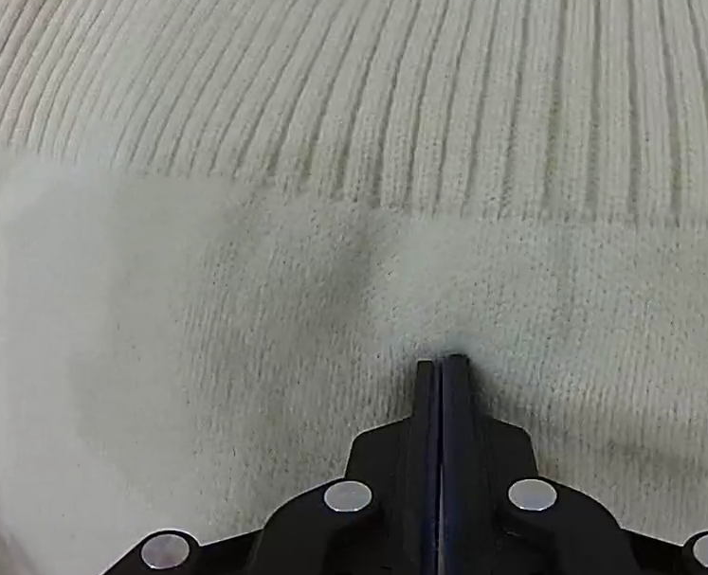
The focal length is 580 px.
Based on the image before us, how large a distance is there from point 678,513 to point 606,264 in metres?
0.050

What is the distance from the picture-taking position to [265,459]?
12.0cm

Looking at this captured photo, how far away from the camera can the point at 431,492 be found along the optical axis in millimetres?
82

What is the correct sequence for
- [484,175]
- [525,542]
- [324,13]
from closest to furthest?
[525,542] < [484,175] < [324,13]

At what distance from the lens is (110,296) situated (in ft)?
0.469

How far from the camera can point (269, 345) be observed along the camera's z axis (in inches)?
4.85

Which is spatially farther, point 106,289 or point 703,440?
point 106,289

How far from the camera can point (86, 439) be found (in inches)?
5.51

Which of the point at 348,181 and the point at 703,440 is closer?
the point at 703,440

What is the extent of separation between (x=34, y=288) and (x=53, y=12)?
94 mm

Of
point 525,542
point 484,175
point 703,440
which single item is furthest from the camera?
point 484,175

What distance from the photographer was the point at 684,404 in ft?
0.307

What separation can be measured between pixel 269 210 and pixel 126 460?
0.071m

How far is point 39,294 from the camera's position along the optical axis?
155 millimetres

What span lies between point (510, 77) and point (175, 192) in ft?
0.274

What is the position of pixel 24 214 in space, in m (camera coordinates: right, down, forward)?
(-0.105, -0.020, 0.164)

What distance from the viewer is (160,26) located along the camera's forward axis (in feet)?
0.514

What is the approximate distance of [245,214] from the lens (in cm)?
13.0

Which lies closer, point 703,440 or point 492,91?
point 703,440

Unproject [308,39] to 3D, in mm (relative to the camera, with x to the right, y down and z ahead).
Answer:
(-13, -61, 138)

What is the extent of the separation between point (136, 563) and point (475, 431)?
55 millimetres

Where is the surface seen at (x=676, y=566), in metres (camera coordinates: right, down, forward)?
(0.040, 0.038, 0.063)

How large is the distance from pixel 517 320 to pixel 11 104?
0.174m
